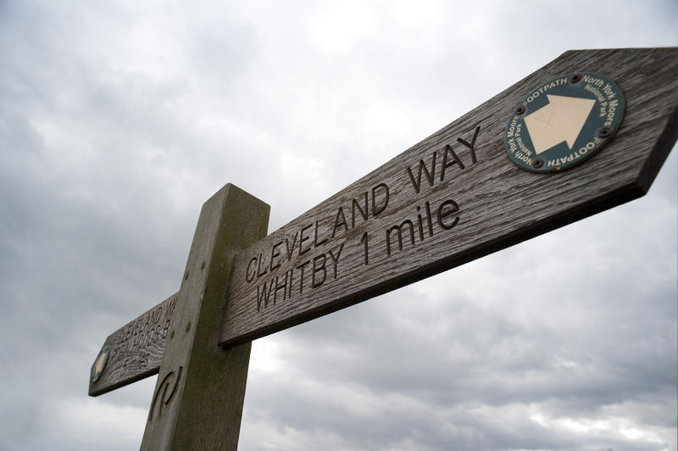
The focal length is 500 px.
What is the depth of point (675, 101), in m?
0.24
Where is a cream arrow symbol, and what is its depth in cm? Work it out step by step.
Location: (558, 121)
Edges: (531, 138), (592, 99)
Apparent size = √((592 - 531)² + (138 - 99)²) = 72 px
True size ≈ 4.1 cm
Depth = focal length · true size / apparent size = 500 · 4.1 / 72 = 28.5 cm
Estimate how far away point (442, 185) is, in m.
0.33
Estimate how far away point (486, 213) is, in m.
0.29
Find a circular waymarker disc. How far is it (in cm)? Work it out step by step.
Location: (564, 122)
Edges: (508, 154), (619, 89)
Apparent size = √((619 - 508)² + (154 - 89)²) = 129 px
True size ≈ 7.3 cm
Depth = focal length · true size / apparent size = 500 · 7.3 / 129 = 28.3 cm
